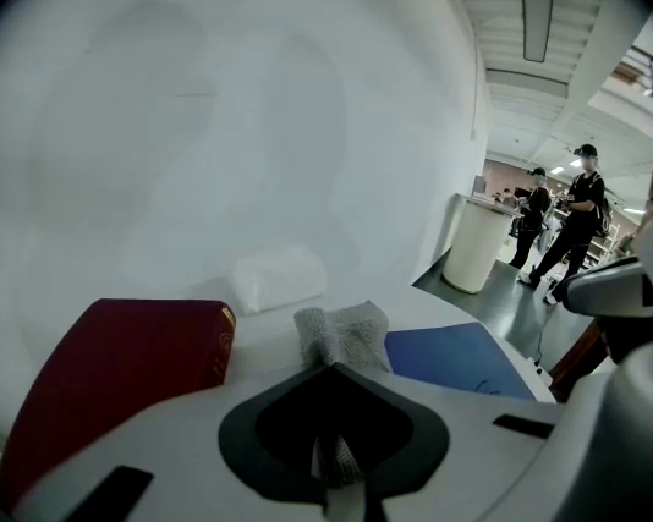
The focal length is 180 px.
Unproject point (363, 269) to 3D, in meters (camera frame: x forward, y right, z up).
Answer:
(0.702, 0.144, -0.033)

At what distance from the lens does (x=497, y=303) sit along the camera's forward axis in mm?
1291

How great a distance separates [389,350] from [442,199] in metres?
1.363

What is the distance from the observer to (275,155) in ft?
1.046

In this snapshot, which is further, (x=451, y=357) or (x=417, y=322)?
(x=417, y=322)

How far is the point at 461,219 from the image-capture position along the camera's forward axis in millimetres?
1376

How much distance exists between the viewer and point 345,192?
483 millimetres

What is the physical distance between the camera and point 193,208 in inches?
10.02

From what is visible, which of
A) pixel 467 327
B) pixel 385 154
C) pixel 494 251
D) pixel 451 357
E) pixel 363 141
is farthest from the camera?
pixel 494 251

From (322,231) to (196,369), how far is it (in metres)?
0.419

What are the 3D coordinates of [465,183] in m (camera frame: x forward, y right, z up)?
(1.672, 1.505, 0.857)

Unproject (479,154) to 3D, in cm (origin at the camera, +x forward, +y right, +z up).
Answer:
(199.3, 216.7, 154.2)

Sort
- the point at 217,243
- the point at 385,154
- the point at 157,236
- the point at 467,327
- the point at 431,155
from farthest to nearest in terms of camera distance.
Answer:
the point at 431,155 → the point at 385,154 → the point at 217,243 → the point at 157,236 → the point at 467,327

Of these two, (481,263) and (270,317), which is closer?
(270,317)

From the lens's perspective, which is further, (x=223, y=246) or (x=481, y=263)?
(x=481, y=263)

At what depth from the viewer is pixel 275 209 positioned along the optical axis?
362 mm

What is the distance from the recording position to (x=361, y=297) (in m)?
0.226

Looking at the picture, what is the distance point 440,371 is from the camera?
13.5cm

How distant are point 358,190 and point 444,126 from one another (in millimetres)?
846

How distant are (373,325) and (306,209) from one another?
1.128 feet

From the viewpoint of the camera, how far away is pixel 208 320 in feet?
0.390

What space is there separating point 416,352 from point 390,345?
0.026 m

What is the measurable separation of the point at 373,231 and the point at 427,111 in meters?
0.620
